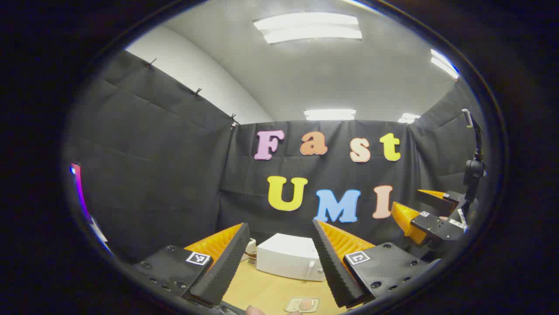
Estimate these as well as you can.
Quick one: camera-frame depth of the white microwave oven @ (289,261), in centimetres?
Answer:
Estimated at 57.6 centimetres.
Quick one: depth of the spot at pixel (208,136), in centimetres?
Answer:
Estimated at 134.1 centimetres.
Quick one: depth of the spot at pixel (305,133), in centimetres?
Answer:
Estimated at 140.5 centimetres.
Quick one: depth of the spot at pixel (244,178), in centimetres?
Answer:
Estimated at 138.6 centimetres.
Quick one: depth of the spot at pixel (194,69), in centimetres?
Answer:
Estimated at 154.9 centimetres.
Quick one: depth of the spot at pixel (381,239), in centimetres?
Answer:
Estimated at 77.3 centimetres.
